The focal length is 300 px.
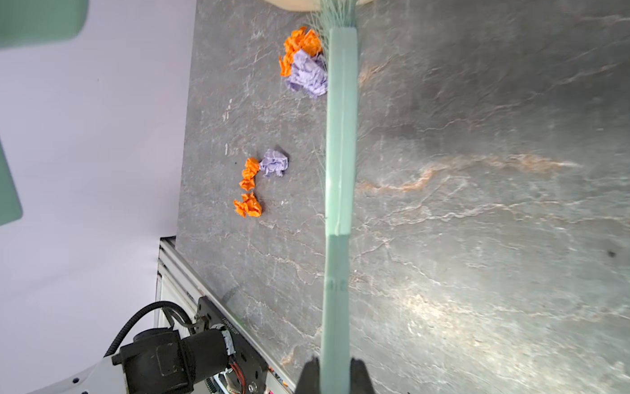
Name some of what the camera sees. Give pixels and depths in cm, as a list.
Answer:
- paper scraps [303,62]: 31.5 cm
- matching brush [339,133]: 10.0 cm

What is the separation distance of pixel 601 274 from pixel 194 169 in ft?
1.869

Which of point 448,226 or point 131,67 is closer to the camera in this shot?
point 448,226

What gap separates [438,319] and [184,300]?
0.525 m

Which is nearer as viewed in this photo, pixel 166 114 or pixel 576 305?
pixel 576 305

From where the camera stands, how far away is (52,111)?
53.8 cm

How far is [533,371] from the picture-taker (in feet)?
0.636

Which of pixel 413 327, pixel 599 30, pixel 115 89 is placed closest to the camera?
pixel 599 30

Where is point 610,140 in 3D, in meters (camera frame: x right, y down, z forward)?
(0.173, -0.031, 0.168)

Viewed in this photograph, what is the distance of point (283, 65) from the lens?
368 mm

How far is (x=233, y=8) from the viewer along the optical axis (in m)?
0.470

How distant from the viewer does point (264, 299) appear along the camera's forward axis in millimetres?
420

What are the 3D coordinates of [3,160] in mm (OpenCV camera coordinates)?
(-128, -14, 133)

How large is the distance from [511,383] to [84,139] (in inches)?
27.61

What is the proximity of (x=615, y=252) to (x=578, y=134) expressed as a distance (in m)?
0.069

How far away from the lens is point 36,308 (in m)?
0.586

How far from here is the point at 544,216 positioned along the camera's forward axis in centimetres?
19.0

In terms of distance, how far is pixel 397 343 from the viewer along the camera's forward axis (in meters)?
0.270
